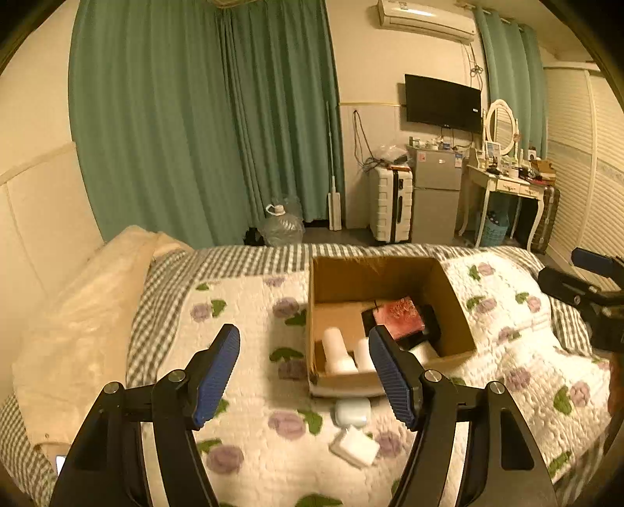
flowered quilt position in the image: column 254, row 312
